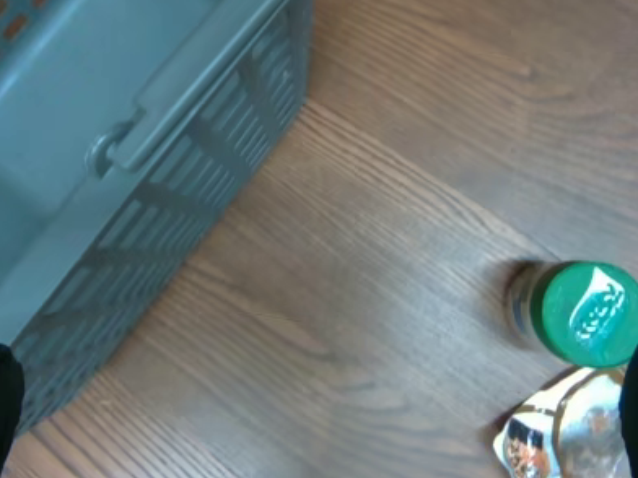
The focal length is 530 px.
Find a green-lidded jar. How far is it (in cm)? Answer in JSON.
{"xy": [580, 304], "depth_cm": 32.2}
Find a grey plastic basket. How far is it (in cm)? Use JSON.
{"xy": [44, 51], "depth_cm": 44.4}
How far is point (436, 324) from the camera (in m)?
0.41
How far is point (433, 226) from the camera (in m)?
0.42
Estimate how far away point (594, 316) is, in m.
0.32
